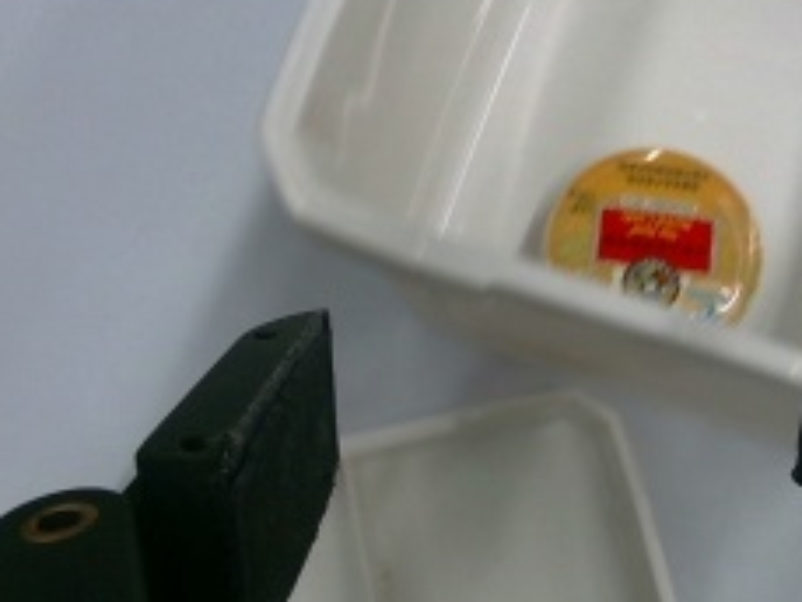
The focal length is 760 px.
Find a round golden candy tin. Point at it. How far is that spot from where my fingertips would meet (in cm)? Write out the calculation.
Where the fingertips would meet: pixel (569, 362), depth: about 11.4 cm
Round golden candy tin: pixel (649, 229), depth: about 24.5 cm
Forward = object depth - fingertip depth = 24.5 - 11.4 = 13.1 cm
Right of the fingertips: about 3.7 cm
Down from the fingertips: about -3.4 cm
Total distance = sqrt(forward^2 + right^2 + down^2) = sqrt(13.1^2 + 3.7^2 + (-3.4)^2) = 14.0 cm
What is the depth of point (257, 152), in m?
0.28
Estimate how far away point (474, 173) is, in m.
0.28
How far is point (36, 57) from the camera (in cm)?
29.5
